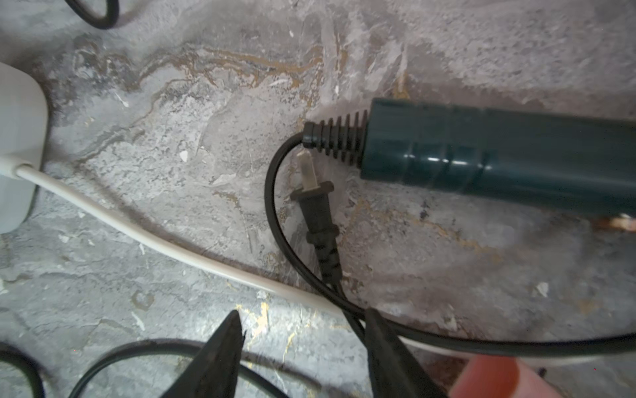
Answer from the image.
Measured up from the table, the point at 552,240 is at 0 centimetres.
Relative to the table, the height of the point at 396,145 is 3 centimetres.
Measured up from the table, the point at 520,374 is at 3 centimetres.
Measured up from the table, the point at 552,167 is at 3 centimetres.
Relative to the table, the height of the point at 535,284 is 0 centimetres.
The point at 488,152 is 3 centimetres above the table.
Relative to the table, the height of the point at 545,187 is 3 centimetres.
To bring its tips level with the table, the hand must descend 3 centimetres.
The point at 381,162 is 3 centimetres above the table.
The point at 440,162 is 3 centimetres above the table.
